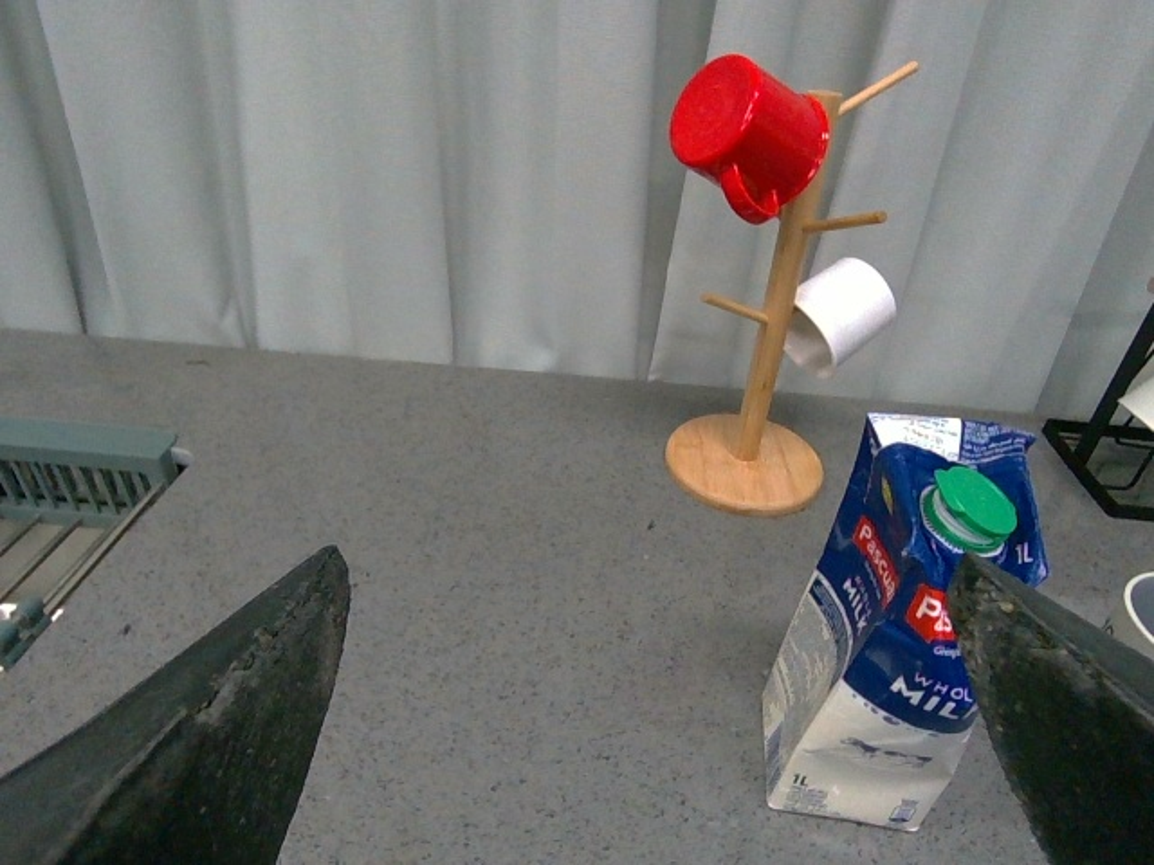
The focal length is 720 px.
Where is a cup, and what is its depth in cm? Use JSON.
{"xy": [754, 136], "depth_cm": 39.9}
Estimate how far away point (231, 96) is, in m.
0.611
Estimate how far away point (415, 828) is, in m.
0.344
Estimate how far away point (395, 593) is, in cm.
46.8
